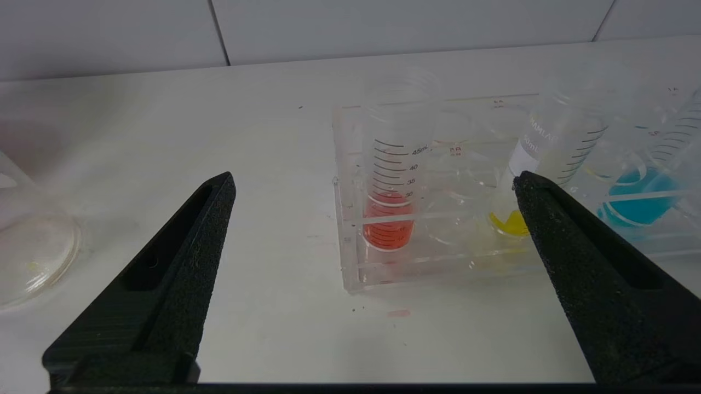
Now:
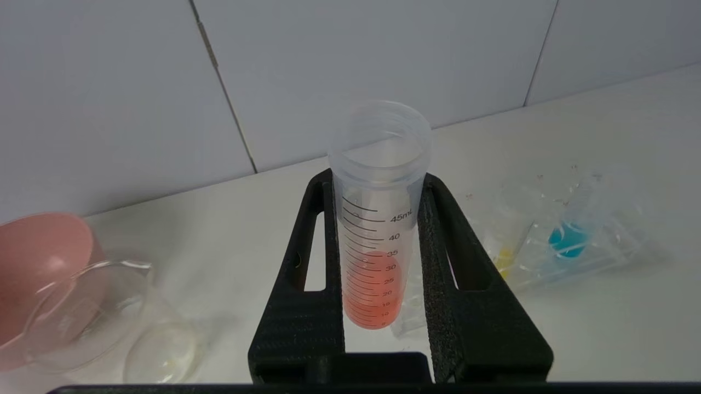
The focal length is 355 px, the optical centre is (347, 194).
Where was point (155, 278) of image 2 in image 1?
[50, 163]
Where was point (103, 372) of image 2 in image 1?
out of view
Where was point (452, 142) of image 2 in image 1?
[486, 64]
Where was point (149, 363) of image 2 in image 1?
out of view
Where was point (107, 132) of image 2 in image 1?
out of view
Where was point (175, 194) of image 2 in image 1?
[118, 73]
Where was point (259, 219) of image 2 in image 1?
[211, 114]
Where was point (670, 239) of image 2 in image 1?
out of view
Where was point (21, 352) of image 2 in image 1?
out of view
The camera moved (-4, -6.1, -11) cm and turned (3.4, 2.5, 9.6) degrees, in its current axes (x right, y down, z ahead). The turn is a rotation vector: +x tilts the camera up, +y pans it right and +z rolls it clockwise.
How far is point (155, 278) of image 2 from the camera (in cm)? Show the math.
Same point in image 1: (50, 163)
Lens distortion: small
With the camera's turn undone = (50, 163) rotated by (-3.4, -2.5, -9.6) degrees = (23, 236)
Parallax in x = 23 - 155 = -132 px
Pixels from centre = 23 - 347 = -324 px
Depth = (focal length * move right - pixels from centre * move ahead) / parallax = (355 * (-4) - (-324) * (-11)) / (-132) = (-1420 - 3564) / (-132) = -4984 / (-132) = 37.8 cm
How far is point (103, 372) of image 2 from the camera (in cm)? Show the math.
Same point in image 1: out of view, so can't triangulate
Estimated depth ~ 32.2 cm
